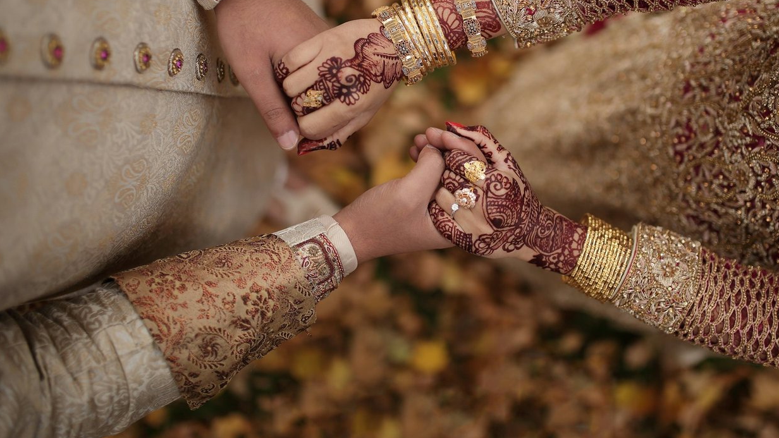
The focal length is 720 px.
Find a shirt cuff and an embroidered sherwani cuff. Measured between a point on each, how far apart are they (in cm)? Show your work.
Shirt cuff: at (321, 253), depth ≈ 65.5 cm
Embroidered sherwani cuff: at (222, 310), depth ≈ 59.5 cm
Gap across the image ≈ 7.8 cm
Depth gap = 65.5 - 59.5 = 6.0 cm
Distance = √(gap across the image² + depth gap²) = √(7.8² + 6.0²) = 9.8 cm
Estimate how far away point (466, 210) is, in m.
0.658
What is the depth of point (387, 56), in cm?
67.0
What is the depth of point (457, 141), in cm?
67.2
